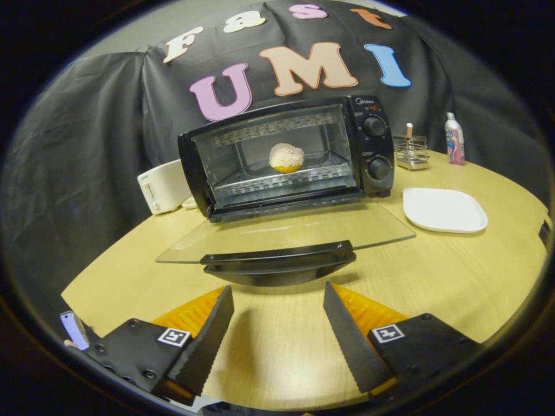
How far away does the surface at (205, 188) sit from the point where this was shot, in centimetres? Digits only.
31.6
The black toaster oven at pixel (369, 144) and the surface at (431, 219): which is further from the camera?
black toaster oven at pixel (369, 144)
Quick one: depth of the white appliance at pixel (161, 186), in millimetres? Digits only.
497
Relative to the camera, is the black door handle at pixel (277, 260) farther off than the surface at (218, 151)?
no
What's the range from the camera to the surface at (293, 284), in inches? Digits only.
6.5
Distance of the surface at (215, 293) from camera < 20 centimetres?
yes
